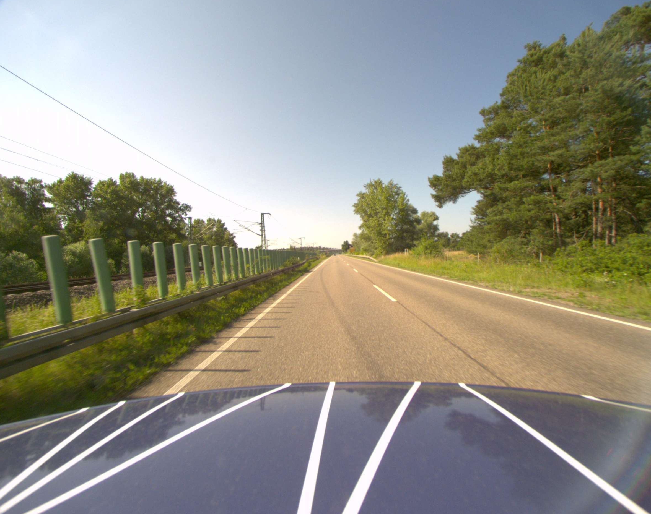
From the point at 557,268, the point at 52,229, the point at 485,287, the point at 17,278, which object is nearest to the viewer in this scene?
the point at 485,287

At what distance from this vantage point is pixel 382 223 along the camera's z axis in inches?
2505

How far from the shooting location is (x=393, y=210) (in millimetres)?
61771

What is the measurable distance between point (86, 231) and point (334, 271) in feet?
164

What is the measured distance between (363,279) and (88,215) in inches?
2234

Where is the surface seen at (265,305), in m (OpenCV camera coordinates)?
(-1.96, 1.62, 8.39)

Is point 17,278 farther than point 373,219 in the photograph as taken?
No

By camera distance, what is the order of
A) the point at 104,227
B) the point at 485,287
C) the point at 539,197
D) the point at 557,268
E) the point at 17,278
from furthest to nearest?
the point at 104,227
the point at 17,278
the point at 539,197
the point at 557,268
the point at 485,287

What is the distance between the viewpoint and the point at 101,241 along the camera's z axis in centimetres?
4854

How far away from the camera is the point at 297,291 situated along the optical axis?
11.2 m

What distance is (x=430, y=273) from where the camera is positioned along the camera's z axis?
55.7 ft

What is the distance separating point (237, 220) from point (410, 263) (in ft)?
103

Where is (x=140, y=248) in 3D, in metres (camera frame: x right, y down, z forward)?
(-36.39, -1.62, 50.95)

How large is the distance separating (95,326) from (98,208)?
2729 inches

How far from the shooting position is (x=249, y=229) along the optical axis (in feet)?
152

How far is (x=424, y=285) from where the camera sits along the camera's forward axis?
11.6m

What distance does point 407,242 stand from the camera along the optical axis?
6900cm

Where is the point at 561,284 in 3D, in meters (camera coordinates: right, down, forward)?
(8.83, 1.04, 9.13)

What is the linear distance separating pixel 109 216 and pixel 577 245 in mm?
73102

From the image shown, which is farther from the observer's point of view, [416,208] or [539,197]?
[416,208]

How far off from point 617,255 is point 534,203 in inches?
194

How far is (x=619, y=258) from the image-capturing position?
8552 mm

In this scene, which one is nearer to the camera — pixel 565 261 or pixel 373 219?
pixel 565 261
